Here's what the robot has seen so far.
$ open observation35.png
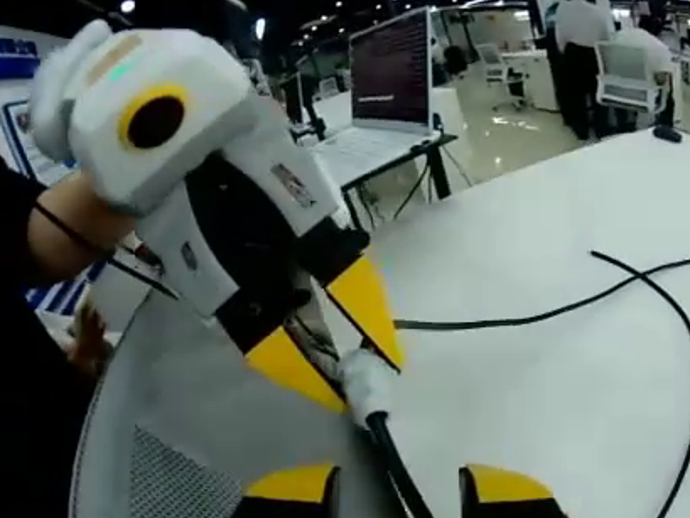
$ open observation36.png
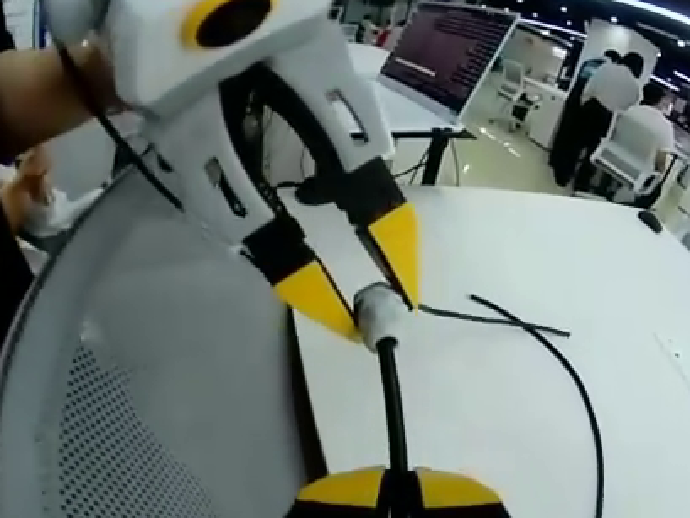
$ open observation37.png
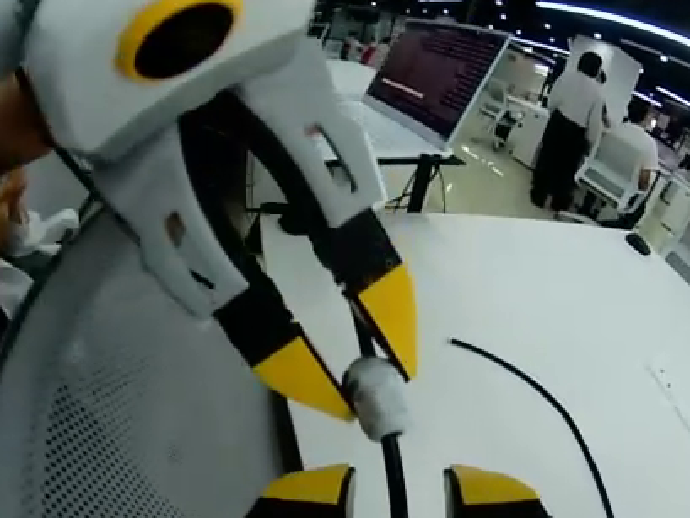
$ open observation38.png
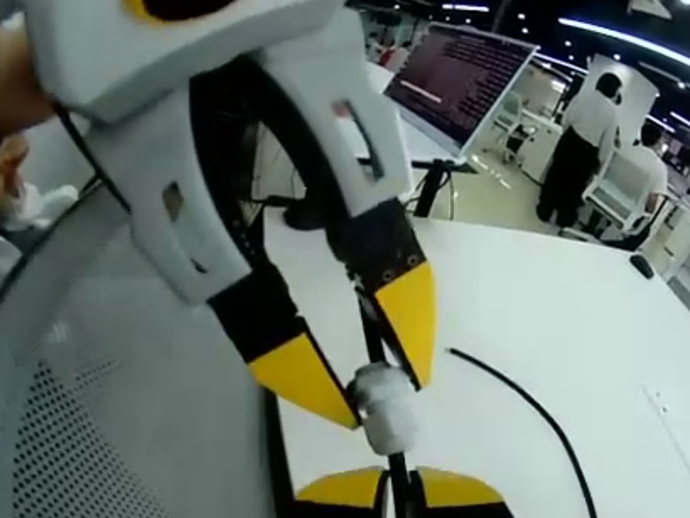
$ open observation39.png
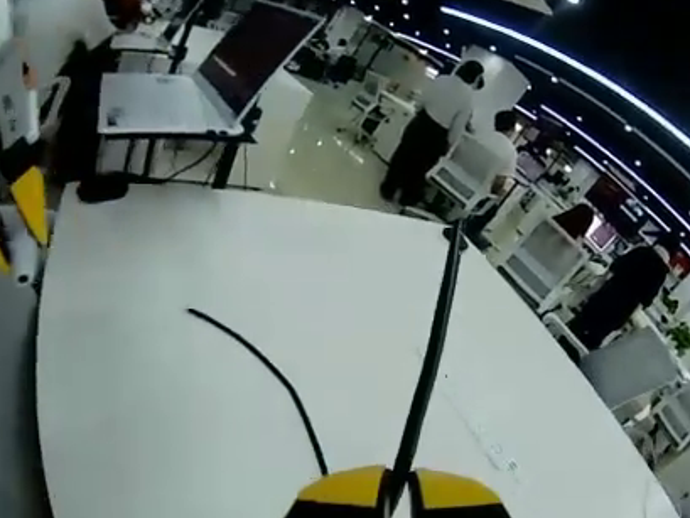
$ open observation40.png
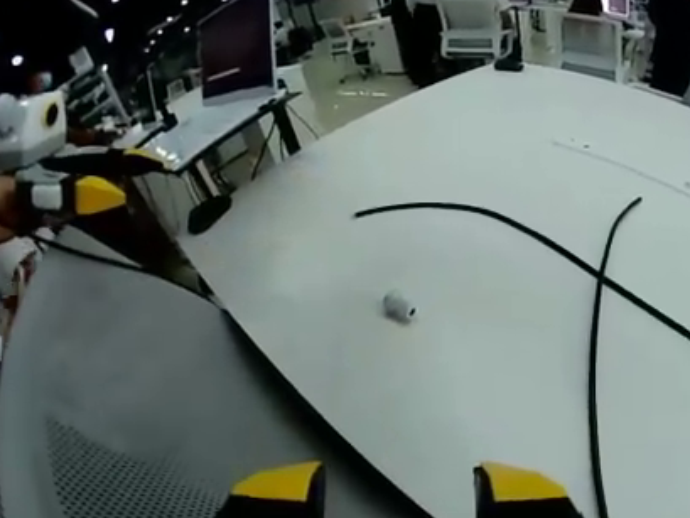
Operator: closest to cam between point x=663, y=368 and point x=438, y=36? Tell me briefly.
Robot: Point x=663, y=368.
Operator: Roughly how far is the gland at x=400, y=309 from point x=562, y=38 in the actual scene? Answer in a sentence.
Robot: I get 2450 millimetres.
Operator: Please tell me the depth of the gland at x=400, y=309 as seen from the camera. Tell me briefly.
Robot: Close to 345 millimetres.
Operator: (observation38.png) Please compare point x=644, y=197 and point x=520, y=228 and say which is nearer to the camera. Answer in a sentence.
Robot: The nearer one is point x=644, y=197.
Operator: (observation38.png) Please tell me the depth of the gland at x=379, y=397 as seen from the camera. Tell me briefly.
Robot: 111 millimetres from the camera.
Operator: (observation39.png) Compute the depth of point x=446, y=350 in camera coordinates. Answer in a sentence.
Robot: It's about 628 millimetres away.
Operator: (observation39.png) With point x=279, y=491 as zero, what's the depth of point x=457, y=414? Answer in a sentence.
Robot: Point x=457, y=414 is farther by 202 millimetres.
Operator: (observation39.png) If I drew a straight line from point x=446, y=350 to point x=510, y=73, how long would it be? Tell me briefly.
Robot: approx 5904 millimetres
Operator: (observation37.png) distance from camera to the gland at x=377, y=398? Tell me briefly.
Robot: Depth: 118 millimetres.
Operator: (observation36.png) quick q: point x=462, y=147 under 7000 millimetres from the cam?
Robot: yes
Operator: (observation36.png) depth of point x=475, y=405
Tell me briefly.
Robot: Somewhere near 327 millimetres.
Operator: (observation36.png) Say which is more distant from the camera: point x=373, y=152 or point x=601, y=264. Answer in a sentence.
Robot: That's point x=601, y=264.
